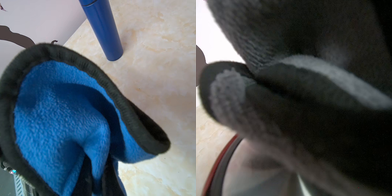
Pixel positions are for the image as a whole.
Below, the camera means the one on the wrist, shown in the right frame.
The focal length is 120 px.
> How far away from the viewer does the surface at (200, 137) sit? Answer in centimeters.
The surface at (200, 137) sits about 32.4 cm away.
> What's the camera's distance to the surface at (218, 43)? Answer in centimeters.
Maybe 43.9 cm.
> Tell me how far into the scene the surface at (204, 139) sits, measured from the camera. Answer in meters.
Roughly 0.317 m.
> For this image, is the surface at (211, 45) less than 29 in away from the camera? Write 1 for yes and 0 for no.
1
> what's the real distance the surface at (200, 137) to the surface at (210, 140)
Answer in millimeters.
That's roughly 36 mm.
